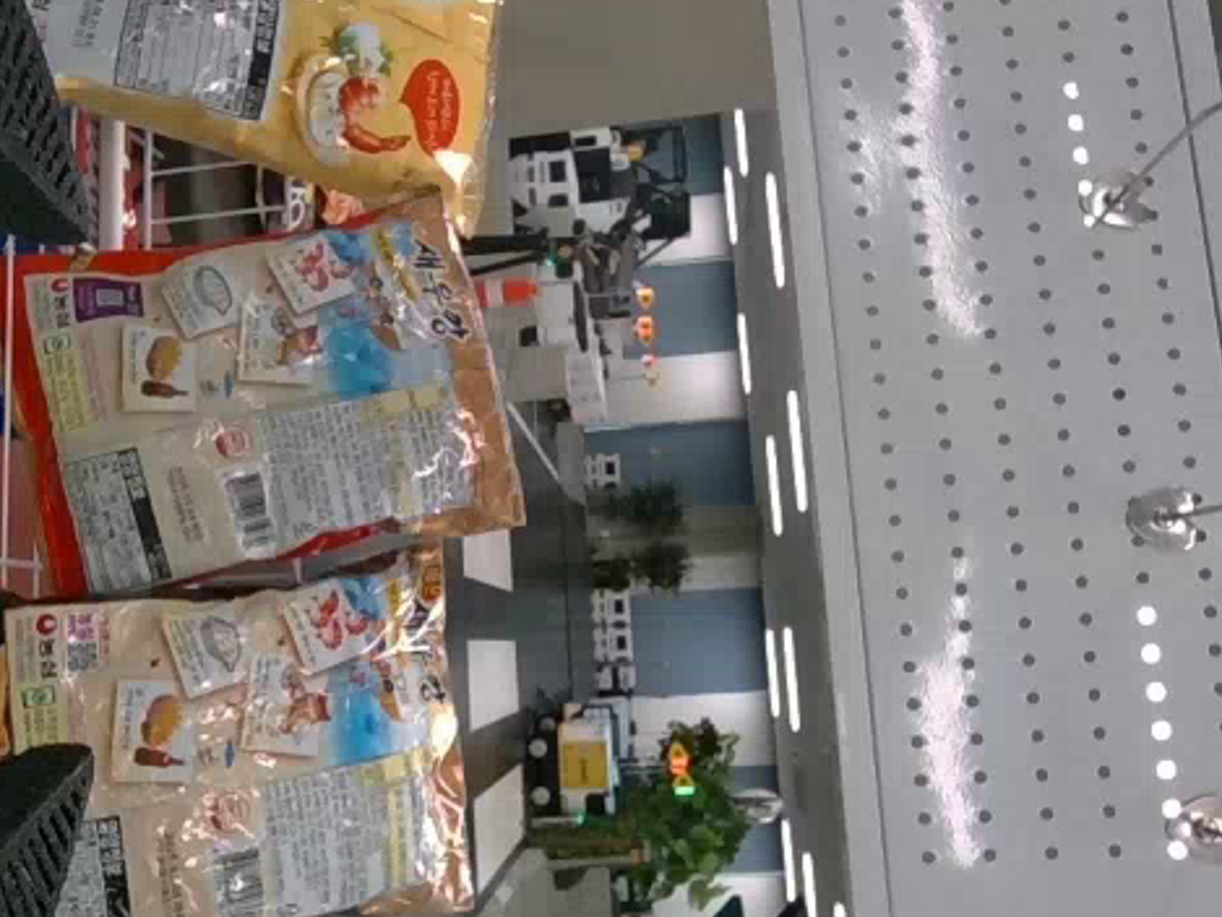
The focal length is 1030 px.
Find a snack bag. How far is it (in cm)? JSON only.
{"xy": [267, 397], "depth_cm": 45.5}
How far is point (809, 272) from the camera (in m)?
0.474
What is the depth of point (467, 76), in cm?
51.4
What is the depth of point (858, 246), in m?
0.474
